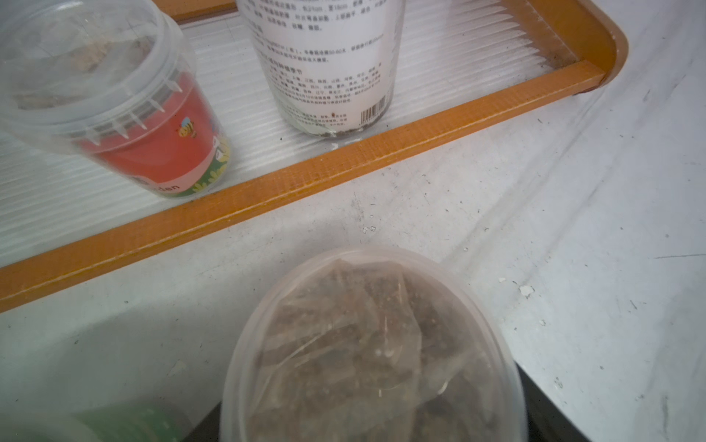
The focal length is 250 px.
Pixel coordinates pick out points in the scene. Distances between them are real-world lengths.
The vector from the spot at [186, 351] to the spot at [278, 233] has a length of 0.074 meters.
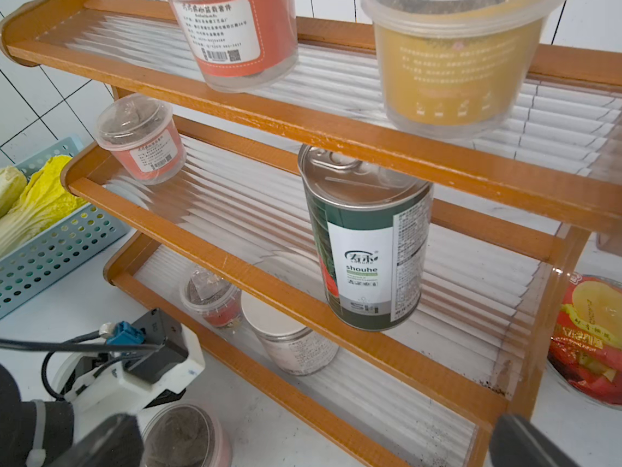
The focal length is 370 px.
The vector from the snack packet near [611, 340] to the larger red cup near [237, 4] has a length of 0.389 meters.
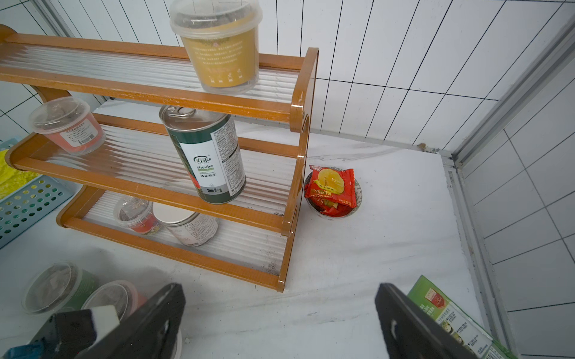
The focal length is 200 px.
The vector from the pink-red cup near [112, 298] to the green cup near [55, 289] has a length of 0.101 meters.
